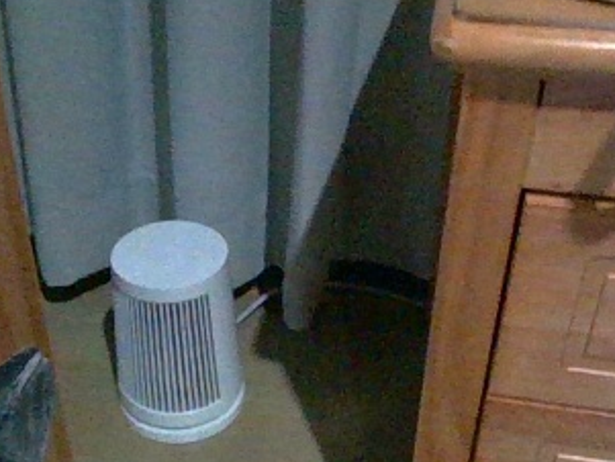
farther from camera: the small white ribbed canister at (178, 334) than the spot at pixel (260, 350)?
No
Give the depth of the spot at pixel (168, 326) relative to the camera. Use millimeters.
Around 767 millimetres
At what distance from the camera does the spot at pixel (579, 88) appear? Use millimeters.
Around 404 millimetres
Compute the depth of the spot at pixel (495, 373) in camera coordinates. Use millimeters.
Around 509 millimetres
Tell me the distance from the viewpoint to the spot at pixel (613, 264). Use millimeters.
Around 450 millimetres
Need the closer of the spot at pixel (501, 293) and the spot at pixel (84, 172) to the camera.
The spot at pixel (501, 293)
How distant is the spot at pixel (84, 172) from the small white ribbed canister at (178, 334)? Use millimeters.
Around 221 millimetres
